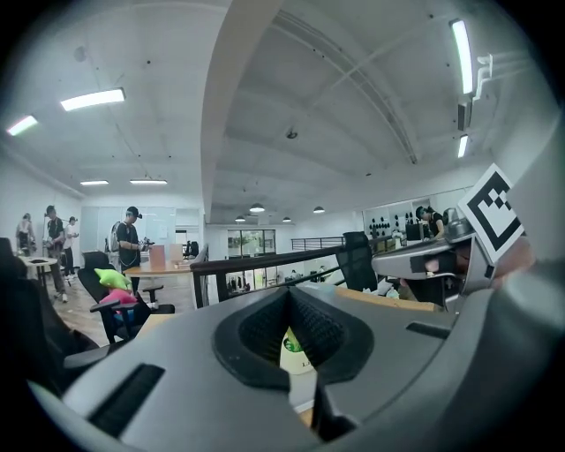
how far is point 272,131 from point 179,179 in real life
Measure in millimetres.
approximately 3782 millimetres
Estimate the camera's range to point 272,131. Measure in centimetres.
approximately 273.6 centimetres
